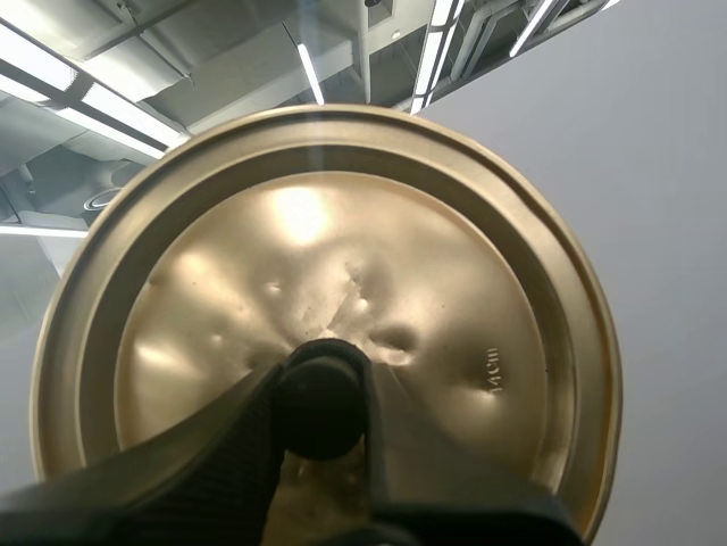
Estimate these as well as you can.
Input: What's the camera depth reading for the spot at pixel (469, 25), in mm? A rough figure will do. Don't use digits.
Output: one thousand five hundred thirty-six millimetres
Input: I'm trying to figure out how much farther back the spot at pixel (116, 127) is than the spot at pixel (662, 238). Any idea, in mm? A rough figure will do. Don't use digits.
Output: eight hundred fifteen millimetres
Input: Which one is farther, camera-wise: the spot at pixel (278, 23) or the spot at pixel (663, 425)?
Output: the spot at pixel (278, 23)
